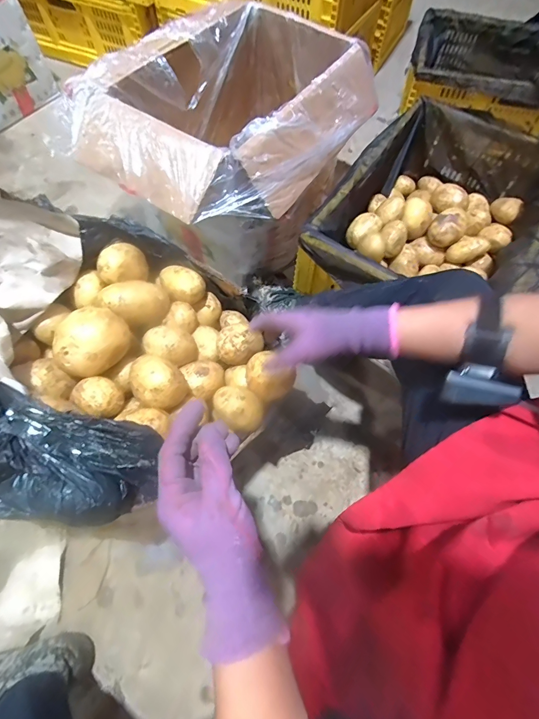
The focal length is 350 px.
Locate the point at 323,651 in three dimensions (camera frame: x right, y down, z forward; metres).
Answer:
(0.056, 0.300, 0.371)

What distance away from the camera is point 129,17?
3.690 feet

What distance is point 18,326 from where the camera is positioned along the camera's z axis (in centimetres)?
48.1

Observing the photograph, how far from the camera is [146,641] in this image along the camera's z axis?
601 mm

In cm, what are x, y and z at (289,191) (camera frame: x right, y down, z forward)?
(3.5, -29.9, 62.3)

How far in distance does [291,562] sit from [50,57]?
1.838m

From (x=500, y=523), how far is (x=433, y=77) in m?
1.161

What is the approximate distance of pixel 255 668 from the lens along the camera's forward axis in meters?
0.252

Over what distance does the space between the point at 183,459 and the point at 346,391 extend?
0.557 meters

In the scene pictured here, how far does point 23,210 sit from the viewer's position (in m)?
0.462

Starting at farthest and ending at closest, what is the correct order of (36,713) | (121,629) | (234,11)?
(234,11), (121,629), (36,713)

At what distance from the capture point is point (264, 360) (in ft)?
1.615

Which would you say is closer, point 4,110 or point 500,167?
point 500,167

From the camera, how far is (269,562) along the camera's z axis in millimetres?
627

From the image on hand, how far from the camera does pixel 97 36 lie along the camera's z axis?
1.231 m

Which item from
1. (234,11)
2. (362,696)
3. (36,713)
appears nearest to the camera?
(362,696)

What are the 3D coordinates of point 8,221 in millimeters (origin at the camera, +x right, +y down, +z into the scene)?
(-337, -179, 462)

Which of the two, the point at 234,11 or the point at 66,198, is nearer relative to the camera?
the point at 234,11

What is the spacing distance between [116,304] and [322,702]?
1.624 feet

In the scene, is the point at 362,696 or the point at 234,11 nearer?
the point at 362,696

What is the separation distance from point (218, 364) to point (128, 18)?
1.308m

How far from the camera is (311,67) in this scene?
803 millimetres

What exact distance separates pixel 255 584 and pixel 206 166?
1.818 feet
